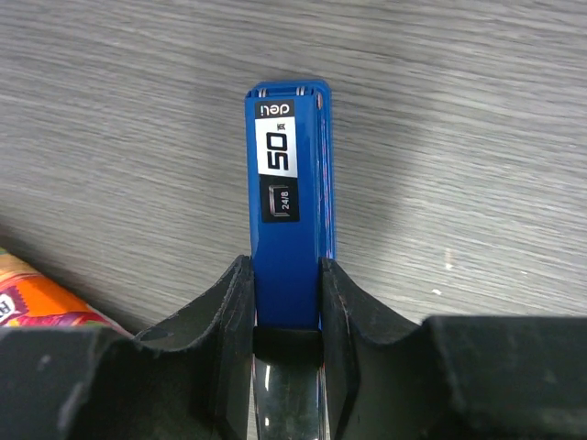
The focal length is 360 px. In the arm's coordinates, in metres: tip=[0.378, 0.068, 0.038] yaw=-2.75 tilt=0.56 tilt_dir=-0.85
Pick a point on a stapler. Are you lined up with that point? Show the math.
Stapler: pixel (289, 211)
Where the gripper would land: (286, 266)
Error right in the picture ≈ 0.005 m
Error up in the picture ≈ 0.029 m
Picture right, in the arm's axes = (cos(yaw), sin(yaw)) = (cos(-2.75), sin(-2.75)) = (-0.924, -0.382)
Picture up, in the arm's axes = (-sin(yaw), cos(yaw)) = (0.382, -0.924)
Move = error right * picture right + error up * picture up = 0.005 * (-0.924, -0.382) + 0.029 * (0.382, -0.924) = (0.006, -0.029) m
Target = tip + move = (0.378, 0.068) + (0.006, -0.029) = (0.384, 0.039) m
Distance to move = sqrt(0.006^2 + (-0.029)^2) = 0.030 m
Lined up (within 0.02 m)? 0.030 >= 0.02, so no
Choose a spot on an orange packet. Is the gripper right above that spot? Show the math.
Orange packet: pixel (46, 298)
Where the gripper would land: (286, 266)
Error right in the picture ≈ -0.133 m
Error up in the picture ≈ -0.037 m
Picture right, in the arm's axes = (cos(yaw), sin(yaw)) = (cos(-2.75), sin(-2.75)) = (-0.924, -0.382)
Picture up, in the arm's axes = (-sin(yaw), cos(yaw)) = (0.382, -0.924)
Move = error right * picture right + error up * picture up = -0.133 * (-0.924, -0.382) + (-0.037) * (0.382, -0.924) = (0.109, 0.085) m
Target = tip + move = (0.378, 0.068) + (0.109, 0.085) = (0.487, 0.153) m
Distance to move = sqrt(0.109^2 + 0.085^2) = 0.138 m
Lined up (within 0.02 m)? 0.138 >= 0.02, so no
